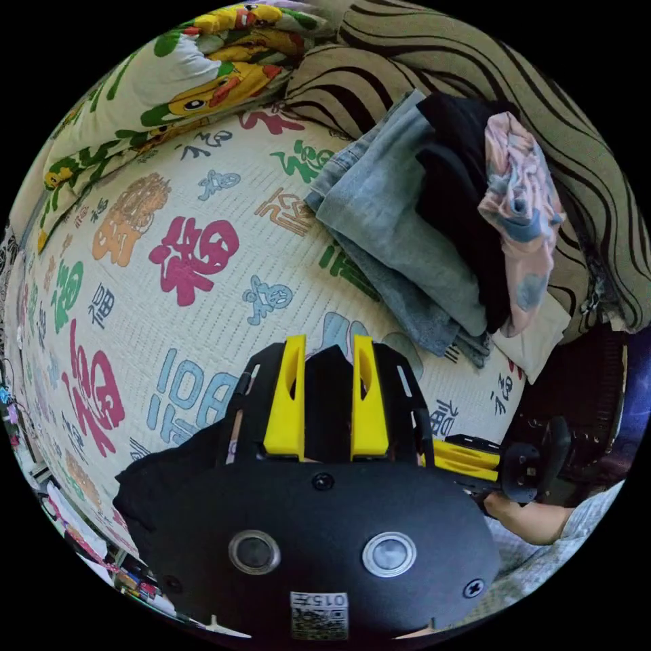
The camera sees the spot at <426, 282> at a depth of 22.6 cm.
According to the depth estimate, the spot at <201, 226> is 23.4 cm from the camera.
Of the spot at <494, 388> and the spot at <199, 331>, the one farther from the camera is the spot at <494, 388>.
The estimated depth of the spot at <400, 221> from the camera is 20.2 cm.
